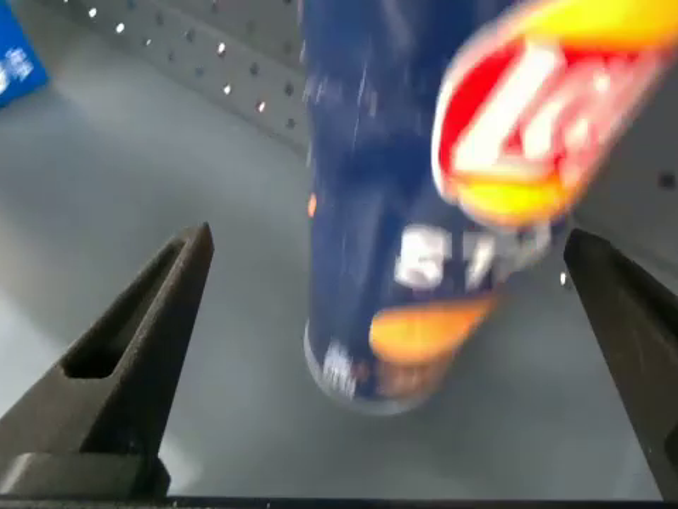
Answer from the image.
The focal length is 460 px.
1. Answer this for the image: the surface at 345,474 closer to the camera than the surface at 579,335?
yes
2. What's the 3D distance the surface at 588,412 to the surface at 345,474?
approx. 112 mm
3. Which of the surface at 444,238 or the surface at 23,236 is the shorter distance from the camera?
the surface at 444,238
4. Judging from the image, how far is the surface at 23,236 from the surface at 577,352?
approx. 280 mm
5. Checking: how far is the surface at 480,386 from my camera right now?
approx. 209 mm
6. What's the camera depth reading for the surface at 577,352?
approx. 218 mm
